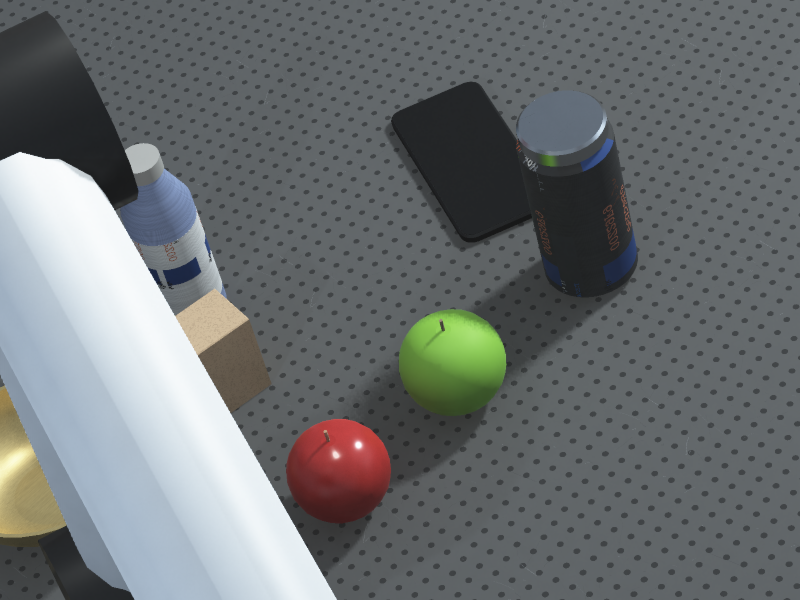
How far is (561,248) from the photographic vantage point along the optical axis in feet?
6.799

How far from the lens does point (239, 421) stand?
2.098m

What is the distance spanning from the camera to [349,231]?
2.205 m

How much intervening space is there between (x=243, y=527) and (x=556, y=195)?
2.391 ft

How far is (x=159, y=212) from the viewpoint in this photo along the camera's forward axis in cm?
208.4

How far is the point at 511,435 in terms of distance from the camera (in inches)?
80.33

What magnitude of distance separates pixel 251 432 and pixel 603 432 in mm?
255

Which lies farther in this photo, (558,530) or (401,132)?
(401,132)

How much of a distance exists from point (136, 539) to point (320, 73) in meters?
1.017

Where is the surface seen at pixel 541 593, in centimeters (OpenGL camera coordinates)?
(9.4, -19.5, -194.4)

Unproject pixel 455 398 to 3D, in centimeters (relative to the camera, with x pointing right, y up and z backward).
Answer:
(3.8, -6.8, -202.1)

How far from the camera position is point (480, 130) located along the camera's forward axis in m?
2.239

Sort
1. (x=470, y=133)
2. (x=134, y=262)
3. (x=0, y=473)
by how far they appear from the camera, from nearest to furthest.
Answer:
1. (x=134, y=262)
2. (x=0, y=473)
3. (x=470, y=133)

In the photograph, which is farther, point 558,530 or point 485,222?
point 485,222

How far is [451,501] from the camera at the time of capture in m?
2.011

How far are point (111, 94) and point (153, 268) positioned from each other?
0.285 metres

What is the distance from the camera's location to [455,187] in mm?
2203
